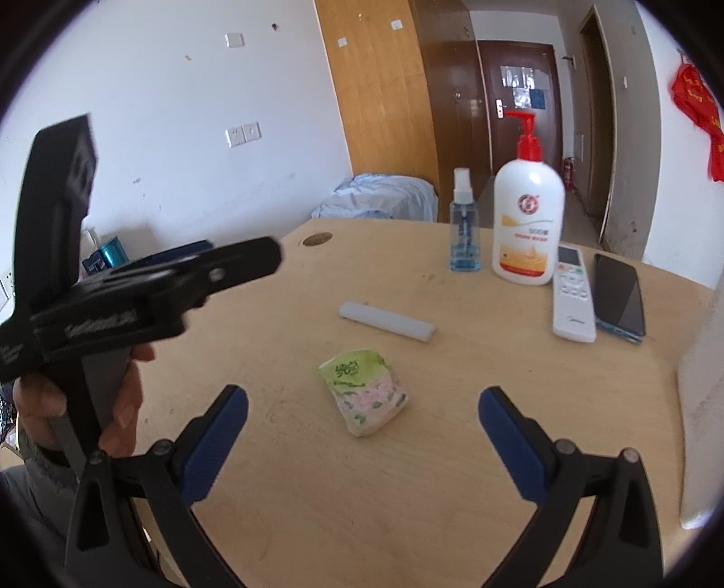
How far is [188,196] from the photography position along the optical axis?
866 millimetres

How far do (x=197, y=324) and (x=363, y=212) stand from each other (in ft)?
3.42

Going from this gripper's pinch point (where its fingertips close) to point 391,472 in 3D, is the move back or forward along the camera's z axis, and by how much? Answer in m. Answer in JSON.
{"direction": "forward", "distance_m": 0.040}

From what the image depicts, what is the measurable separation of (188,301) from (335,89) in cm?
184.6

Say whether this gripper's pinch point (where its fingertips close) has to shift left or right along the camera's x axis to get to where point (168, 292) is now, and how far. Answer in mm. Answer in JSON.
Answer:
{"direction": "left", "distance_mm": 57}

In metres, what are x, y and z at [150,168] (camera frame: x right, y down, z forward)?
(-0.773, -0.509, 0.687)

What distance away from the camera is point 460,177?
27.7 cm

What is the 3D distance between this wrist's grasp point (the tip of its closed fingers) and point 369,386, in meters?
0.09

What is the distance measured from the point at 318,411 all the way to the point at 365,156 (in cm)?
171.2

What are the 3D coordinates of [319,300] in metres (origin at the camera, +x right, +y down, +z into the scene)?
(-0.055, -0.009, 0.348)

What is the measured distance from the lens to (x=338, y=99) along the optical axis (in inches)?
54.00

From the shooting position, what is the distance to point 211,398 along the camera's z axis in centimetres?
24.8

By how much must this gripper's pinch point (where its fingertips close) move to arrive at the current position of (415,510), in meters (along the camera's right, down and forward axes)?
(0.033, 0.095, 0.014)

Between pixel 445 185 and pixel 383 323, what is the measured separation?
5.154ft

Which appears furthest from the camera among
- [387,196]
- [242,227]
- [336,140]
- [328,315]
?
[336,140]

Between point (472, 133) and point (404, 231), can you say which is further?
point (472, 133)

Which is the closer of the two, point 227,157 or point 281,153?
point 227,157

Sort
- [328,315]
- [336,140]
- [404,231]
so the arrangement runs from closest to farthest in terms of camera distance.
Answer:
[328,315], [404,231], [336,140]

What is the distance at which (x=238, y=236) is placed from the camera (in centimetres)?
112.3

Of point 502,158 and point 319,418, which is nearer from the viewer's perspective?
point 319,418

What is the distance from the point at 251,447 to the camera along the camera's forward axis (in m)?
0.20

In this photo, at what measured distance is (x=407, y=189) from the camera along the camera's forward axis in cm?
138.0

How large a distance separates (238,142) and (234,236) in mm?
434

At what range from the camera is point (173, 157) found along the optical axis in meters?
0.75

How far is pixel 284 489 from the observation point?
0.17m

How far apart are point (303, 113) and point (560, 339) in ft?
5.11

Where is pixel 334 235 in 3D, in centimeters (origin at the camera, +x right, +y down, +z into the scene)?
(-5.2, -13.4, 50.1)
